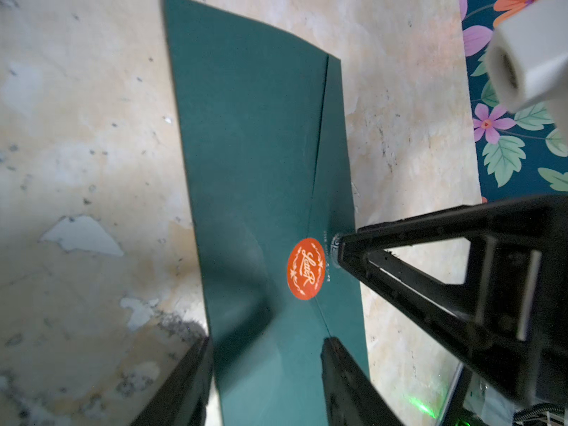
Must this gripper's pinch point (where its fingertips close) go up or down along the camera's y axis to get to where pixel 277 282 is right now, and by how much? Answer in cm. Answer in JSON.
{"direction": "up", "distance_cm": 2.0}

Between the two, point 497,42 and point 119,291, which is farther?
point 497,42

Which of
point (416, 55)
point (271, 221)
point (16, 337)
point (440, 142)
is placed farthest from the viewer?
point (440, 142)

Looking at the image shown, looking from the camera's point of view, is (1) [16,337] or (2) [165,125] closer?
(1) [16,337]

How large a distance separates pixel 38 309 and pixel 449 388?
0.369 m

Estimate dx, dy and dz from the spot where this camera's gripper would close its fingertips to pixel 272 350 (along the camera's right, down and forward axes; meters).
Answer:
(0.000, 0.009, 0.015)

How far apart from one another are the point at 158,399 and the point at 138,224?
4.9cm

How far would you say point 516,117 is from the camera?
15.49 inches

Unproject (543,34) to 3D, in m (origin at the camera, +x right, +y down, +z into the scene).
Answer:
(0.085, -0.055, 0.083)

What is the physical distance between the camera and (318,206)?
0.131 m

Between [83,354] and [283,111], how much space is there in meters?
0.115

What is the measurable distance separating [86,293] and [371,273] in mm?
117

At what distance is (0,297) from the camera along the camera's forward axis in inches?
2.25

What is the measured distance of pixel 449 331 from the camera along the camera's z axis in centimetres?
9.5

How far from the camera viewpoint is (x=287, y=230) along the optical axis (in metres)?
0.116

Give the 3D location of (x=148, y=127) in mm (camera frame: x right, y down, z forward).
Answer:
(-47, -27, 79)

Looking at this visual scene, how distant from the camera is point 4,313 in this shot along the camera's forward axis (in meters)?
0.057

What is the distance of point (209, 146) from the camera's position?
92 mm

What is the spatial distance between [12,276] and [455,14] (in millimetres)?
445

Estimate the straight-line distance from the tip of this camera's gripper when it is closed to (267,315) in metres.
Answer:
0.015

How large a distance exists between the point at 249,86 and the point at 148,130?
0.155ft

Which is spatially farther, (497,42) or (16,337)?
(497,42)

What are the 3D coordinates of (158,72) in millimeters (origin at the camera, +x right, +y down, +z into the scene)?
(-44, -46, 82)

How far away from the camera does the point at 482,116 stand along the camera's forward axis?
1.354ft

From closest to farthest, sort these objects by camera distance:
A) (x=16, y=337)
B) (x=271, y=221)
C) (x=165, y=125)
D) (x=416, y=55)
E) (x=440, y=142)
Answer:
(x=16, y=337) < (x=165, y=125) < (x=271, y=221) < (x=416, y=55) < (x=440, y=142)

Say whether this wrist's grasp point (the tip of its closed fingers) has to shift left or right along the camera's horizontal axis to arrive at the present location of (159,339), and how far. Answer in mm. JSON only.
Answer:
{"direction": "left", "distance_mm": 38}

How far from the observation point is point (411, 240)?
11.1cm
